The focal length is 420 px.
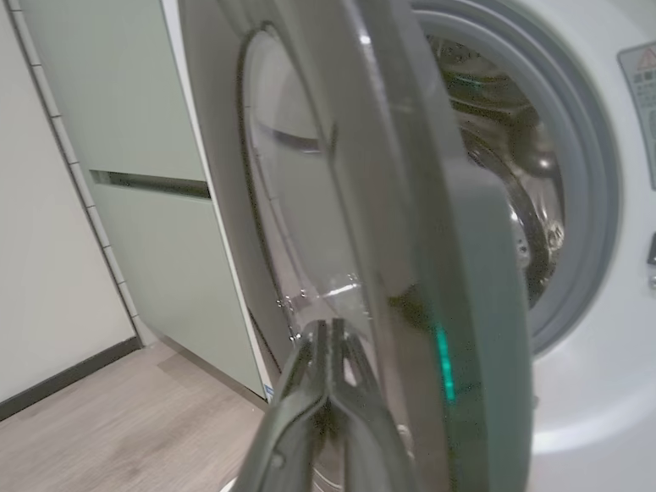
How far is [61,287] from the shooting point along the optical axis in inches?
41.74

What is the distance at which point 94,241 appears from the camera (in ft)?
3.65

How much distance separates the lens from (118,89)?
0.70 metres

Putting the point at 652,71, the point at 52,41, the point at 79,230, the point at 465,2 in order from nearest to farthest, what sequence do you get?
1. the point at 652,71
2. the point at 465,2
3. the point at 52,41
4. the point at 79,230

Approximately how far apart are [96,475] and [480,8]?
96.6cm

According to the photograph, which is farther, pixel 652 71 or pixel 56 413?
pixel 56 413

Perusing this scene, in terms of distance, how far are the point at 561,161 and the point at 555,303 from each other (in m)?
0.11

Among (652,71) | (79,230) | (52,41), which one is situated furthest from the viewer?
(79,230)

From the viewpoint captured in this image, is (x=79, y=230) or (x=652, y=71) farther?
(x=79, y=230)

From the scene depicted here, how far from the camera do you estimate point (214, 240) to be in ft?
2.25

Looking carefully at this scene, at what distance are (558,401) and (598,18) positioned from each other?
0.29 m

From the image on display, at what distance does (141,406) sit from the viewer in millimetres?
968

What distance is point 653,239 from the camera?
0.27 metres

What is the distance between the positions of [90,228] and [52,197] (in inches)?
4.45

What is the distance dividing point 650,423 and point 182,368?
105.4 centimetres

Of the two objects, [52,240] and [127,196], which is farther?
[52,240]

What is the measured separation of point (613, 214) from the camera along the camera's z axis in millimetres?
281

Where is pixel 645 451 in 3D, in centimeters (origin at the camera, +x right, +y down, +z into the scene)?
(24.2, 15.5, 29.0)

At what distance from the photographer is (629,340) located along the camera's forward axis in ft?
0.97

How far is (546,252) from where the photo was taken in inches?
12.71

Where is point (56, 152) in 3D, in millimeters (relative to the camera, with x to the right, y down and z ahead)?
(-661, -226, 1032)

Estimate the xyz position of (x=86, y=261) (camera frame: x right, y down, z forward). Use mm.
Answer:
(-642, 41, 1100)

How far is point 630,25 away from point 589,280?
6.41 inches
